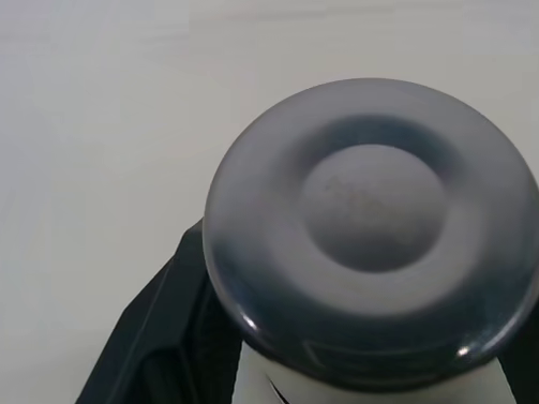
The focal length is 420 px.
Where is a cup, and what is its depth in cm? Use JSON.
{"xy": [376, 227], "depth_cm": 6.1}
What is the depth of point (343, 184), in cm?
6.3
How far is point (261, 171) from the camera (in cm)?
6.4
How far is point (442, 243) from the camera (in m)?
0.060
